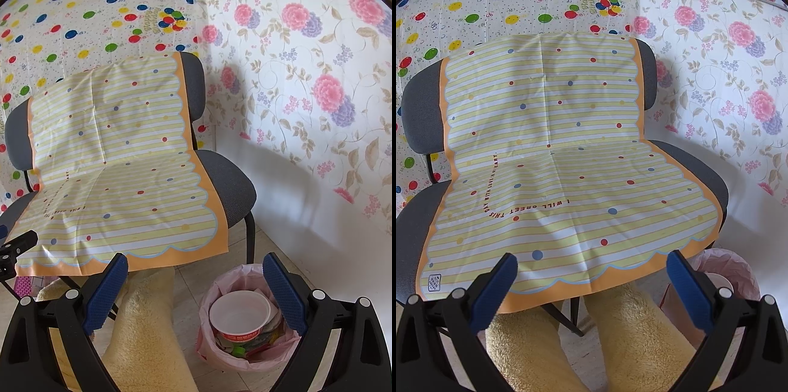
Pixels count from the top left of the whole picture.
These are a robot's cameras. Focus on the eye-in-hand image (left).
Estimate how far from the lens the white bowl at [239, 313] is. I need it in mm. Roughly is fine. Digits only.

377

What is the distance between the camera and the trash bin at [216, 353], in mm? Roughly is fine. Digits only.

271

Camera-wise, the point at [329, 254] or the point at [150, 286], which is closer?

point at [150, 286]

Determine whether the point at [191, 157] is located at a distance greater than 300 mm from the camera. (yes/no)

yes

